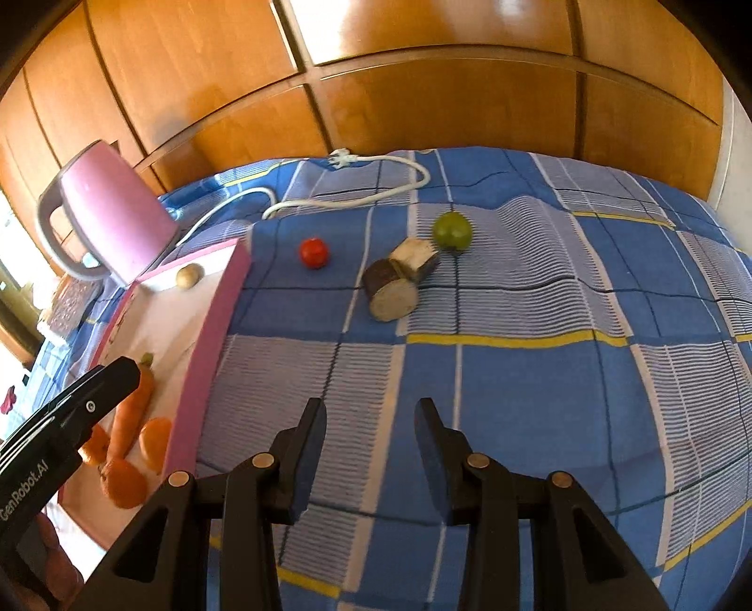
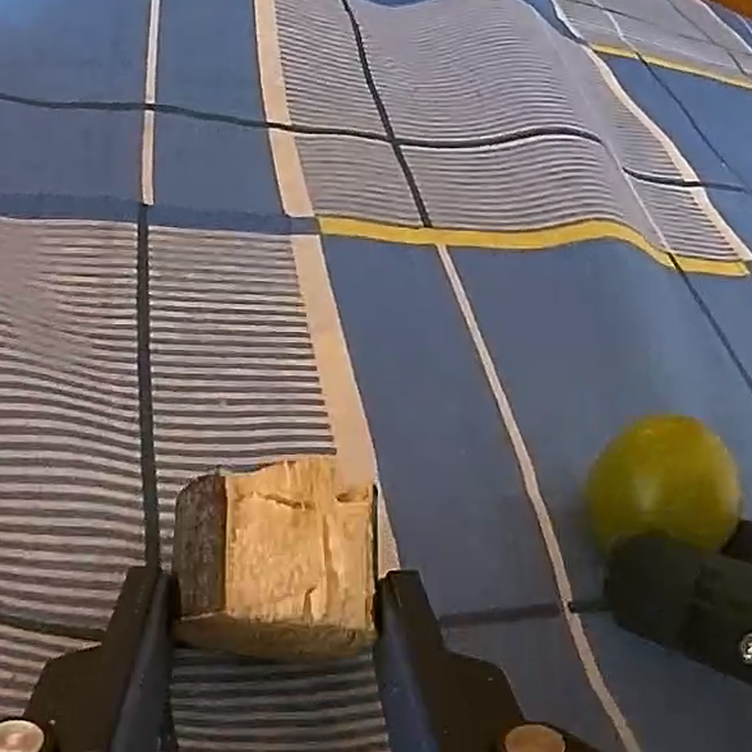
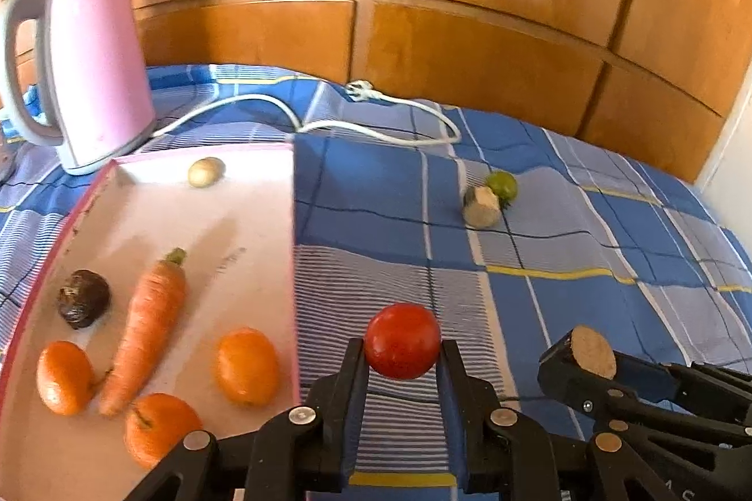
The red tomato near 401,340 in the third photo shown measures 25 millimeters across.
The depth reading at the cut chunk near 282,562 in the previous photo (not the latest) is 111 millimeters.
